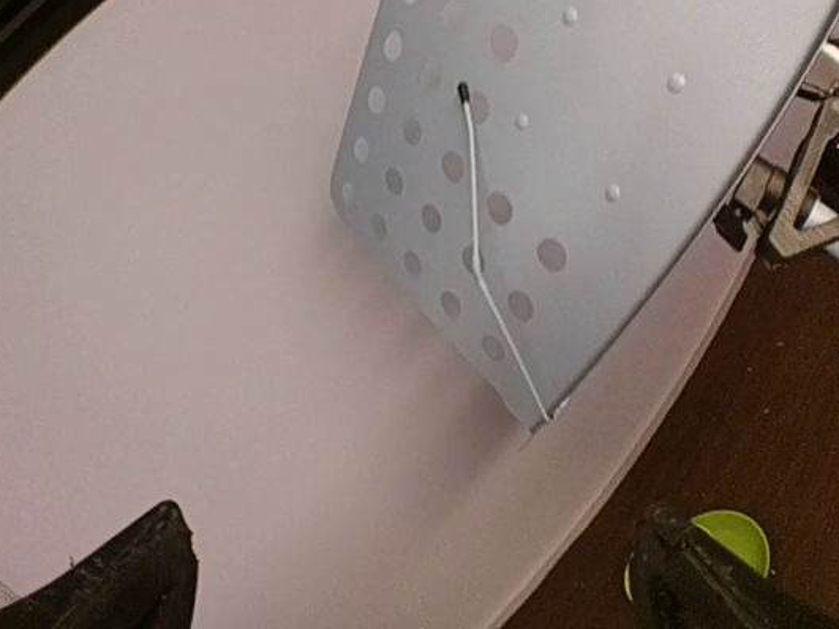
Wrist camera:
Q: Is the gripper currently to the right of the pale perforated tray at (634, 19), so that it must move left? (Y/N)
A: N.
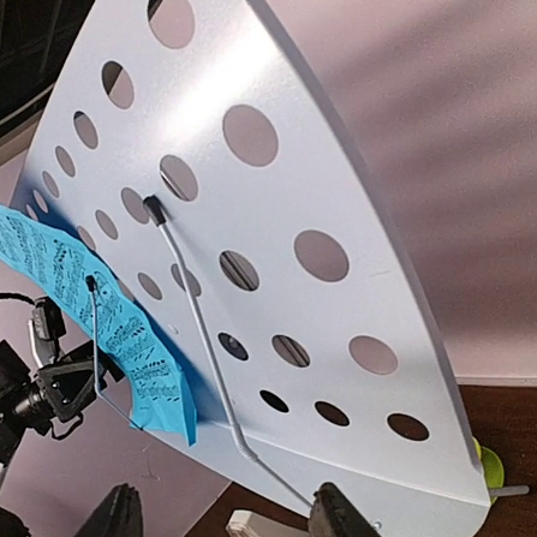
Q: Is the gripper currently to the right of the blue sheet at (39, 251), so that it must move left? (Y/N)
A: Y.
